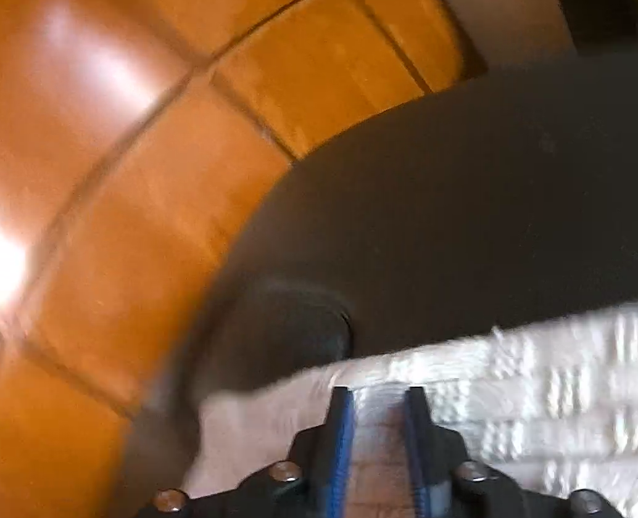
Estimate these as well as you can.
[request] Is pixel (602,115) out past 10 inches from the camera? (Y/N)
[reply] N
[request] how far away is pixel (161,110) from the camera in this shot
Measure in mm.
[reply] 426 millimeters
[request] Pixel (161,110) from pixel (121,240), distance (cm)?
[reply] 16.7 centimeters
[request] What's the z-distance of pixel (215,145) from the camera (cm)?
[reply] 47.3 centimeters
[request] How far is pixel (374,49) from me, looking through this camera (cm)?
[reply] 66.6 centimeters
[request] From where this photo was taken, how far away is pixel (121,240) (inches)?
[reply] 15.5 inches
